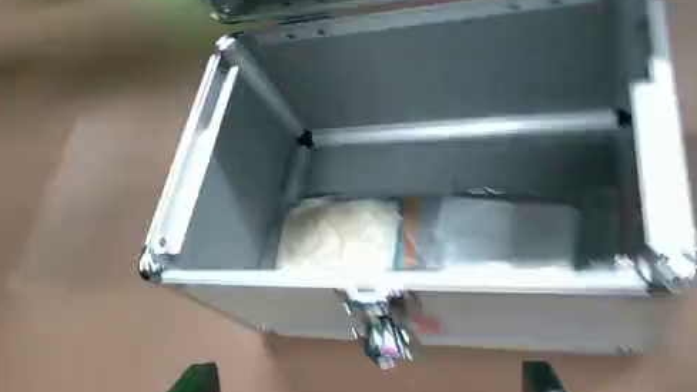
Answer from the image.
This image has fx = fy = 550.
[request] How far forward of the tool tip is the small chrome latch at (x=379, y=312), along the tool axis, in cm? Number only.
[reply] 7.7
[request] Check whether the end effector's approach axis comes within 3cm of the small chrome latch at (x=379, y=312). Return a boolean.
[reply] True
